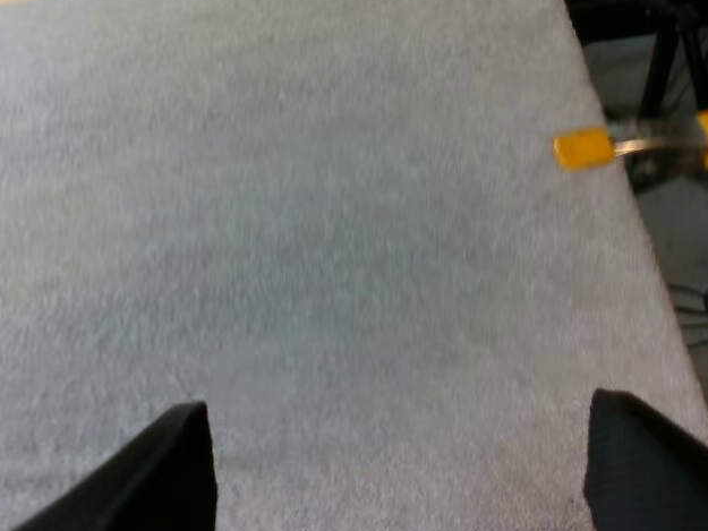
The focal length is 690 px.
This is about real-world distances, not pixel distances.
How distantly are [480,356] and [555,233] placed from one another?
0.281 ft

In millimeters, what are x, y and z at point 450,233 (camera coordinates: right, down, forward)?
(57, -19, 407)

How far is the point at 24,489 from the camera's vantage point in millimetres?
389

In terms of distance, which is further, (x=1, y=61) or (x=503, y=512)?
(x=1, y=61)

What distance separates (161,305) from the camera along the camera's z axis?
42.1 centimetres

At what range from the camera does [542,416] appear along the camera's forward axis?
35.7cm

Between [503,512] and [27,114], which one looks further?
[27,114]

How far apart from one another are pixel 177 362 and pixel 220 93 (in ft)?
0.605

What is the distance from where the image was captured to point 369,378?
0.378 m

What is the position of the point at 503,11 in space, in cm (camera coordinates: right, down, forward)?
(10.0, -17.0, 46.7)

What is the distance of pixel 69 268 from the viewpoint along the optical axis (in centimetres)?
43.5

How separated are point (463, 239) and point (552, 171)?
6.9 centimetres

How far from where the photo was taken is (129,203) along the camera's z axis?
1.450 ft

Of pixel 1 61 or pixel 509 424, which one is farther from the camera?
pixel 1 61

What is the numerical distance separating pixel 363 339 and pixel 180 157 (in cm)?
17.4

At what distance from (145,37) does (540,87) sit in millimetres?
276

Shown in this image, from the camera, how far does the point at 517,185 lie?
1.357ft

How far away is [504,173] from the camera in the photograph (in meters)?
0.418

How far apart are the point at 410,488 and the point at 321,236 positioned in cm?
15.6

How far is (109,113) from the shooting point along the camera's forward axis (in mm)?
470

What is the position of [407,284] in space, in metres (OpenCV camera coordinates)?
(0.031, 0.011, 0.399)
